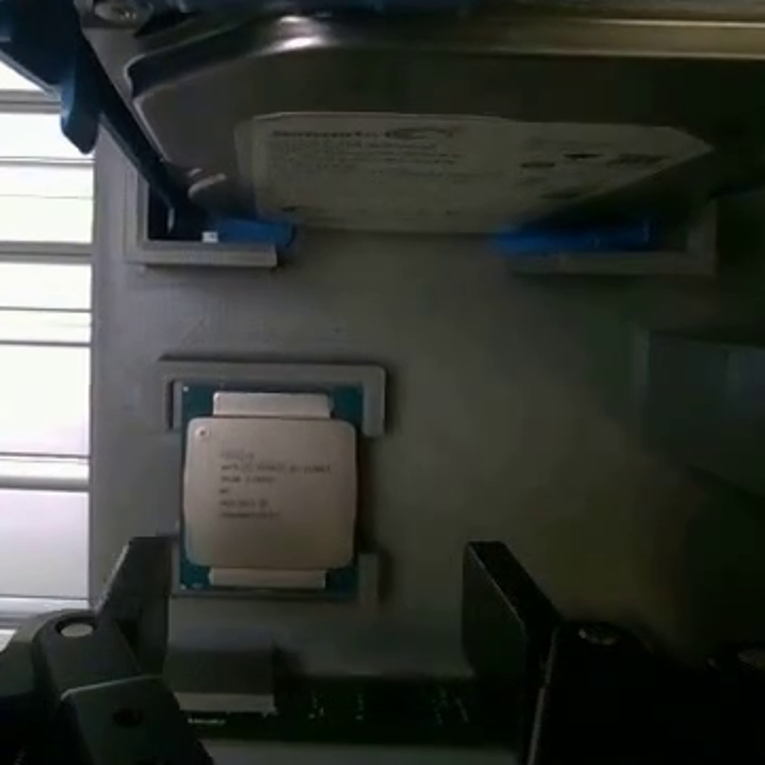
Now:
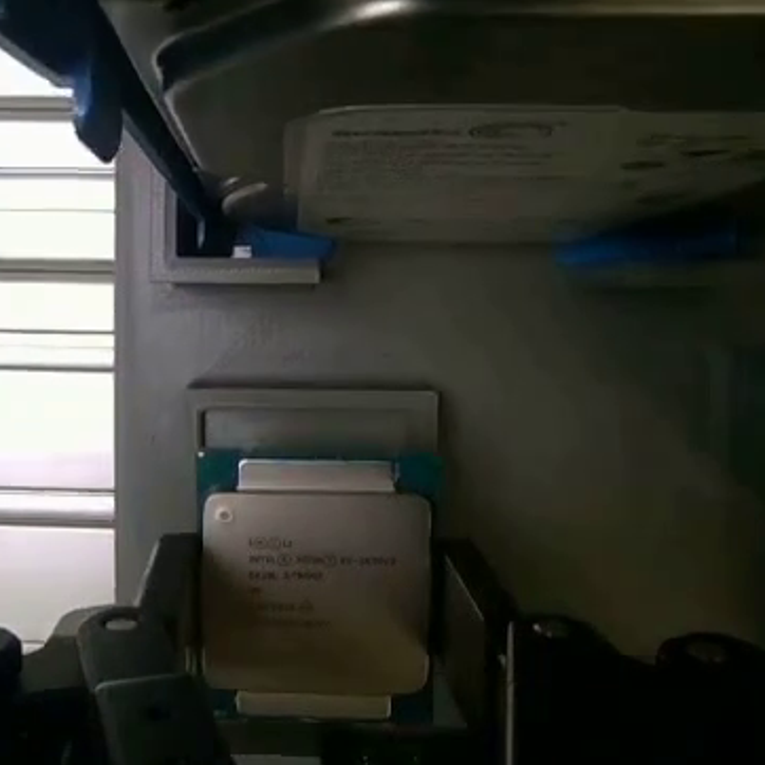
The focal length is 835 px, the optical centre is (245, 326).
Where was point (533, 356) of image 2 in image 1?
[473, 336]
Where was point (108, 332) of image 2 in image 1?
[86, 310]
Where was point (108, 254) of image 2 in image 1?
[86, 237]
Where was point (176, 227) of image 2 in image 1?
[148, 212]
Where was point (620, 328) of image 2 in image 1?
[551, 312]
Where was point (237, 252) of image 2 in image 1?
[205, 237]
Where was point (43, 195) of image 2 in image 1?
[27, 183]
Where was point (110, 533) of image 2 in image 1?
[85, 496]
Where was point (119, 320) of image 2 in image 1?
[95, 298]
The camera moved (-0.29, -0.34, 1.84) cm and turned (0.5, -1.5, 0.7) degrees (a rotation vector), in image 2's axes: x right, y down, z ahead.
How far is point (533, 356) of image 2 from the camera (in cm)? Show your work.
In image 1: (473, 336)
Lens distortion: small
With the camera's turn undone = (473, 336) rotated by (-0.5, 1.5, -0.7) degrees = (497, 340)
Shift in x = 497 - 533 = -36 px
Pixels from centre = 497 - 245 = 252 px
Depth = (focal length * move right - pixels from centre * move ahead) / shift = (835 * (-0.29) - 252 * 1.84) / (-36) = (-242.15 - 463.68) / (-36) = -705.83 / (-36) = 19.6 cm
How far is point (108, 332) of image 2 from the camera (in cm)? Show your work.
In image 1: (86, 310)
Lens distortion: small
With the camera's turn undone = (86, 310) rotated by (-0.5, 1.5, -0.7) degrees = (108, 319)
Shift in y = 319 - 332 = -13 px
Pixels from centre = 319 - 326 = -7 px
Depth = (focal length * move down - pixels from centre * move ahead) / shift = (835 * (-0.34) - (-7) * 1.84) / (-13) = (-283.9 - (-12.88)) / (-13) = -271.02 / (-13) = 20.8 cm
